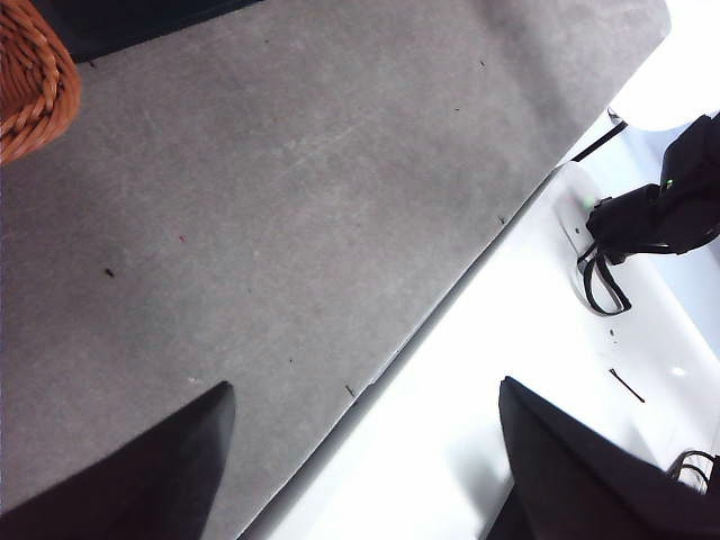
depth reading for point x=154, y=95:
12 inches
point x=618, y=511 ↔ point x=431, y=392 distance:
12 inches
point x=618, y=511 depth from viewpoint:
3 inches
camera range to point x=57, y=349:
10 inches
